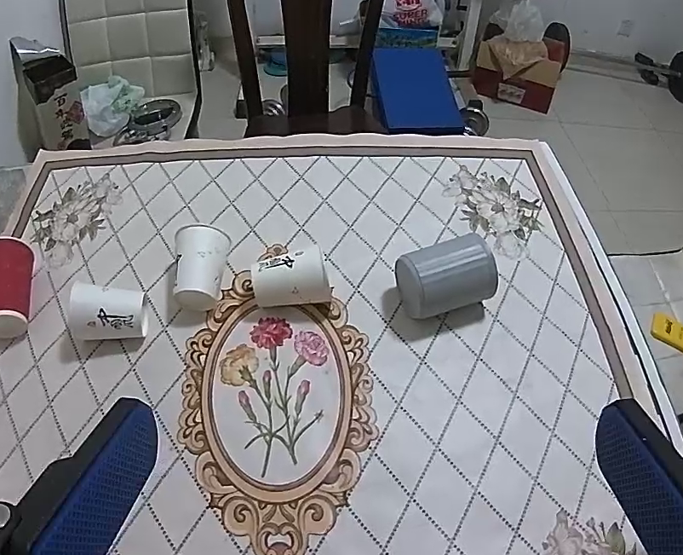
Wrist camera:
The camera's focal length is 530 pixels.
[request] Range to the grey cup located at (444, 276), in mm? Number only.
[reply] 609
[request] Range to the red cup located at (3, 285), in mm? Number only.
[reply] 591
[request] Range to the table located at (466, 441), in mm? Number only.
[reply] 559
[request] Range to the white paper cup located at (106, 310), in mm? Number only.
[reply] 583
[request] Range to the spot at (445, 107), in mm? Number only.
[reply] 1876
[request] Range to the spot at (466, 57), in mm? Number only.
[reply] 2318
